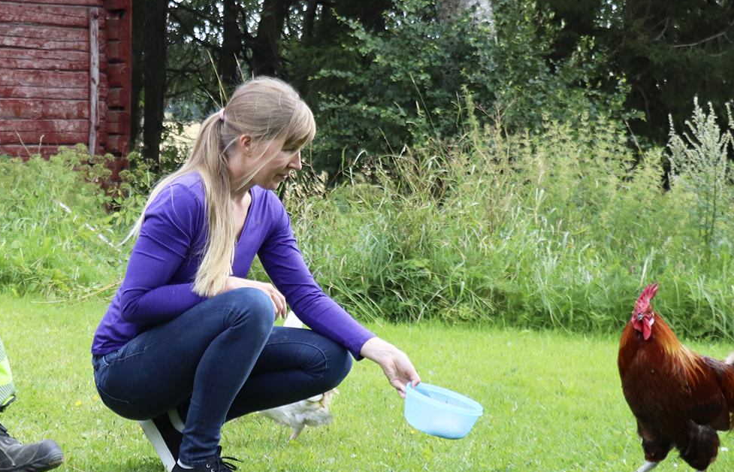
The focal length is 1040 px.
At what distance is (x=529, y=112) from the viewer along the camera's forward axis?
1324 cm

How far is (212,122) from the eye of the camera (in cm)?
389

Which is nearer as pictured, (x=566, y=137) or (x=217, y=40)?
(x=566, y=137)

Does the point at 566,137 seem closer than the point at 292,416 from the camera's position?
No

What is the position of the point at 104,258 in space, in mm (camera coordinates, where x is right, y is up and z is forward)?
(-2255, -191, 8725)

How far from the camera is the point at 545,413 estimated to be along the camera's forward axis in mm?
5414

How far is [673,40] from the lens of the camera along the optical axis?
17.1m

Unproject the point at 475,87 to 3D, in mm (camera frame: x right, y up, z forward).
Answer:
(1375, 1910, 13535)

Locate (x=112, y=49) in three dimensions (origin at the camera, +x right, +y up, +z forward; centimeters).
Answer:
(-327, 241, 1307)

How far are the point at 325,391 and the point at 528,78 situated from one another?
9740mm

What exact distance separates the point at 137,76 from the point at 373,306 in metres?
12.2

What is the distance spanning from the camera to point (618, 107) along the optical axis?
45.4ft

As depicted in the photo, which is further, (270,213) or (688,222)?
(688,222)

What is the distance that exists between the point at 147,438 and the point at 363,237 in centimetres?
412

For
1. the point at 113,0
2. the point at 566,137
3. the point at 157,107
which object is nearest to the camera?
the point at 566,137

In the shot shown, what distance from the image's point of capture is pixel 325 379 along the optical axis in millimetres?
4148

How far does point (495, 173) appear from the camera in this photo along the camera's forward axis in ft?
29.7

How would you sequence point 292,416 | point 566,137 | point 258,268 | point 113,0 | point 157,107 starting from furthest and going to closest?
point 157,107 > point 113,0 > point 566,137 > point 258,268 > point 292,416

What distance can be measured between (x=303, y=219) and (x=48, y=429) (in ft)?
14.5

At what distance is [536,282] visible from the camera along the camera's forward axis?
26.4ft

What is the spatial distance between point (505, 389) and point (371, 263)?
254cm

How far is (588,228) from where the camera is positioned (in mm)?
8839

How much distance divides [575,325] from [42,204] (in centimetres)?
498
